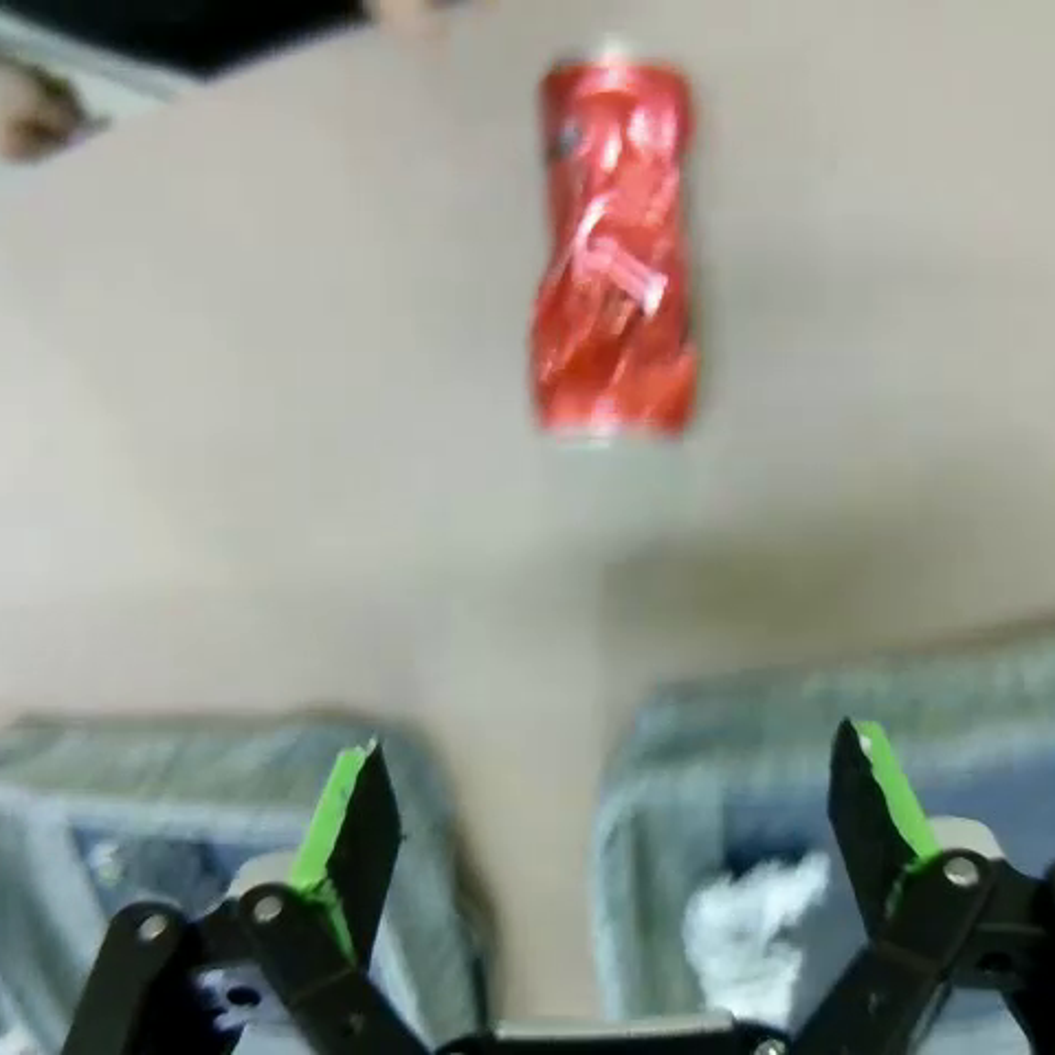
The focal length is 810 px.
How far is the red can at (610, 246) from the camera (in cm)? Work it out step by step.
Actual size ≈ 4.2 cm
Opposite edges: (552, 246), (686, 246)
Size in the image = 686 - 552 = 134 px
Depth = focal length · actual size / size in the image = 810 · 4.2 / 134 = 25.4 cm
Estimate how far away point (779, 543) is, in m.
0.282
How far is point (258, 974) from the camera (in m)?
0.085
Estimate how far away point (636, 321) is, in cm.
23.9
